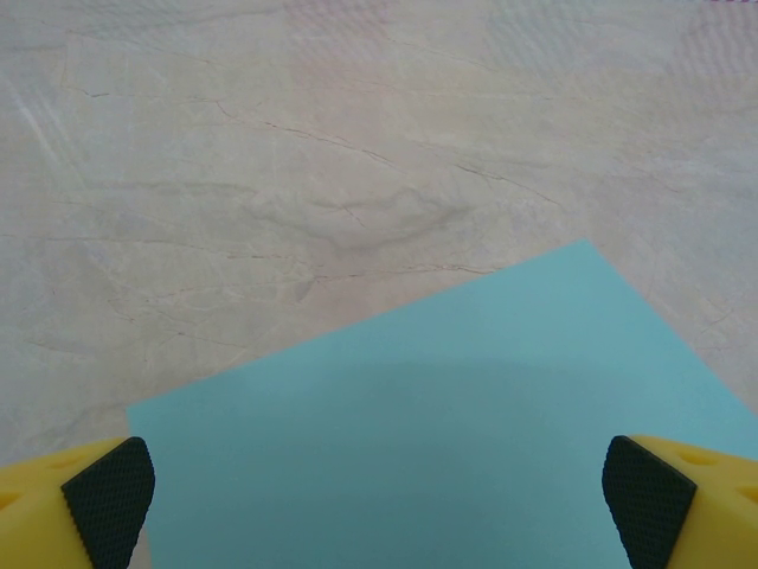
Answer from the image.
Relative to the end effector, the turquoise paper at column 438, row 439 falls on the right.
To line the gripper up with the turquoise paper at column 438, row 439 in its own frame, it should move 0.02m to the right and 0.04m down.
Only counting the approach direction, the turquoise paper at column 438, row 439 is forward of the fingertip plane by 0.04m.
